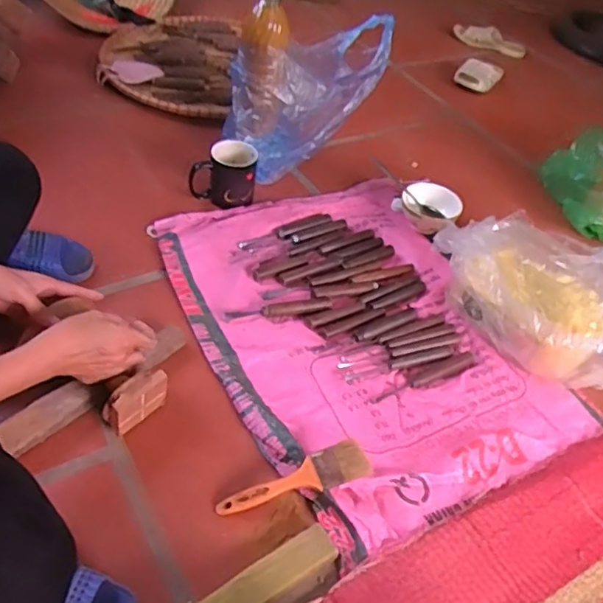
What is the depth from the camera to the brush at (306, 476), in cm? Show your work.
Edge pixels: (214, 509), (367, 457)
Actual span across the view ≈ 18.9 cm
Span in the image = sqrt((367 - 214)^2 + (509 - 457)^2) = 162 px
Focal length ≈ 590 px
Distance from the camera = focal length * actual span / span in the image = 590 * 18.9 / 162 = 68.8 cm
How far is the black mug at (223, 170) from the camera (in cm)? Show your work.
Edge pixels: (188, 175), (255, 175)
Actual span across the view ≈ 12.0 cm
Span in the image = 255 - 188 = 67 px
Distance from the camera = focal length * actual span / span in the image = 590 * 12.0 / 67 = 105.7 cm
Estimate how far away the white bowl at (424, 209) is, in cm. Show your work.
Edge pixels: (402, 207), (463, 207)
Actual span across the view ≈ 11.1 cm
Span in the image = 463 - 402 = 61 px
Distance from the camera = focal length * actual span / span in the image = 590 * 11.1 / 61 = 107.4 cm
